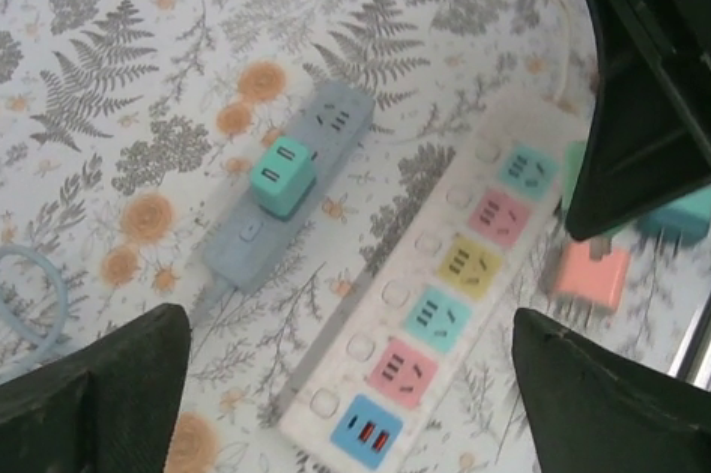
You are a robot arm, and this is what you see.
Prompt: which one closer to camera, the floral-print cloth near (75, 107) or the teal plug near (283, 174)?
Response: teal plug

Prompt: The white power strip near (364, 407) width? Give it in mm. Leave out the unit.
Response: 75

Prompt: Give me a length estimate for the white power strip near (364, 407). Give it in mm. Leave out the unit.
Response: 296

